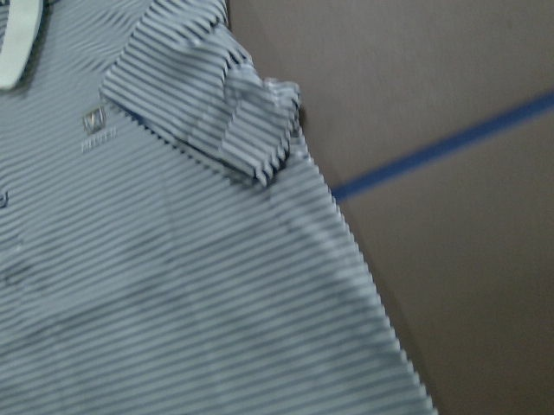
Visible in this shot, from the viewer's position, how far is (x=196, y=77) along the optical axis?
278 mm

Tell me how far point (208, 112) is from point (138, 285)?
13.0 centimetres

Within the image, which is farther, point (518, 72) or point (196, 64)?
point (196, 64)

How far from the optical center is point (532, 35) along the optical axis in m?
0.220

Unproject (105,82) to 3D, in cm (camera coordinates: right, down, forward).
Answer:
(-13.2, -9.5, 30.6)

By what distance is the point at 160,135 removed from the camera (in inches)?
11.20

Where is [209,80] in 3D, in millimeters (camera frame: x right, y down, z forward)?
(-47, -86, 274)

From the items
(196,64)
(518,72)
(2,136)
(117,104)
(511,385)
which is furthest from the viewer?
(2,136)

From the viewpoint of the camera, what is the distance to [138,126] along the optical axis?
0.960ft

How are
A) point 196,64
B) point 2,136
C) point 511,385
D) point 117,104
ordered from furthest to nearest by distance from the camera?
point 2,136, point 117,104, point 196,64, point 511,385

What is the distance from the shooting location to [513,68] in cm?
22.1

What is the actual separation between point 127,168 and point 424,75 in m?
0.211

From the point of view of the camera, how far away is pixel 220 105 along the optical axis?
0.270 m

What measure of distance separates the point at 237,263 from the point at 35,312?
171mm

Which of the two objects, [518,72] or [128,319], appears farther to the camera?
[128,319]

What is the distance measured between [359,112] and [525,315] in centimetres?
14.2

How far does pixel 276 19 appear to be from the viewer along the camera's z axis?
0.270 metres

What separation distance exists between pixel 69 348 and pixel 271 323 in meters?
0.160

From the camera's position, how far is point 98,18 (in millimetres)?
319

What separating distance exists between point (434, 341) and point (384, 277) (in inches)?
1.61

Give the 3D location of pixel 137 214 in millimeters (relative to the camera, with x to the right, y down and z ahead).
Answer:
(-102, 6, 289)

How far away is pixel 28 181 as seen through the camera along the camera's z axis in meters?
0.321

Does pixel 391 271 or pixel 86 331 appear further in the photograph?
pixel 86 331
